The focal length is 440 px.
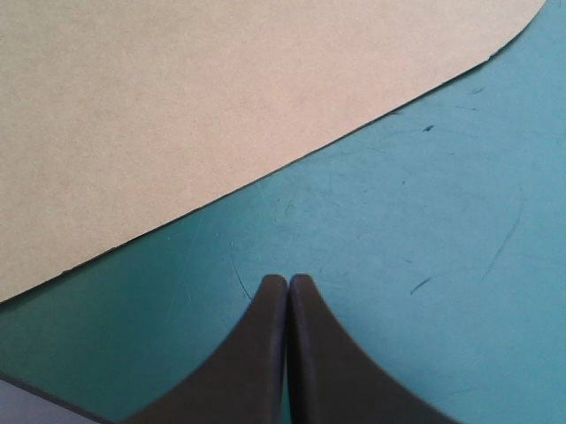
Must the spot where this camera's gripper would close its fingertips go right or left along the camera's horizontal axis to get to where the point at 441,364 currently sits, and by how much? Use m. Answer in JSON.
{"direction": "right", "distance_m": 0.067}

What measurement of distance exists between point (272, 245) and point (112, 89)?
0.12 m

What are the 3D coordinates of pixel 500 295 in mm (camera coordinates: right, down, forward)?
(96, 46, 195)

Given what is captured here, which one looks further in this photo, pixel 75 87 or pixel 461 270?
pixel 75 87

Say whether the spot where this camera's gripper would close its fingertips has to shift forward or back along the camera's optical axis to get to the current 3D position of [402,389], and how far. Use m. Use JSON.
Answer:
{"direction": "back", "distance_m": 0.053}

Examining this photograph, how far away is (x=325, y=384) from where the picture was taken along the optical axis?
0.230 feet

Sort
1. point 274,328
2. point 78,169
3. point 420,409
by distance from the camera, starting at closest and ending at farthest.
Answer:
1. point 420,409
2. point 274,328
3. point 78,169

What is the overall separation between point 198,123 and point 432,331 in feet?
0.49

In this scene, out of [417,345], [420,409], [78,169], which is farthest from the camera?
[78,169]

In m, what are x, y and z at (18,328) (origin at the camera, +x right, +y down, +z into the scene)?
(-0.123, 0.064, 0.206)

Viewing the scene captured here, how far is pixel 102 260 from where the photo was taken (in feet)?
0.70

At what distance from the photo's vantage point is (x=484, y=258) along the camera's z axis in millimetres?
200

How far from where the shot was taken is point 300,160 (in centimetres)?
22.0

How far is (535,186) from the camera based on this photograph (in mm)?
208

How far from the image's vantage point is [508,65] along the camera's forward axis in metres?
0.23

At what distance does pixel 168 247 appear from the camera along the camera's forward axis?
21.2cm

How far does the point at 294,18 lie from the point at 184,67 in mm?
67

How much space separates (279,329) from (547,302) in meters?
0.16

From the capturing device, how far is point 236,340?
3.33 inches

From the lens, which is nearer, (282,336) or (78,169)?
(282,336)

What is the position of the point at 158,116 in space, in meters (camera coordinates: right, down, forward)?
(-0.065, -0.040, 0.232)

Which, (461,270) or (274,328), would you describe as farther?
(461,270)

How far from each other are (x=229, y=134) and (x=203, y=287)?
0.08m

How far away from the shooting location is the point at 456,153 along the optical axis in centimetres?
21.5

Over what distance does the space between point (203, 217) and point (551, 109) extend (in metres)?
0.18

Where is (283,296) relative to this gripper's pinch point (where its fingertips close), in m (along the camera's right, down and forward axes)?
(-0.001, -0.007, -0.018)

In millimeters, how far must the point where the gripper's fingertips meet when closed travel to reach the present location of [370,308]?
87
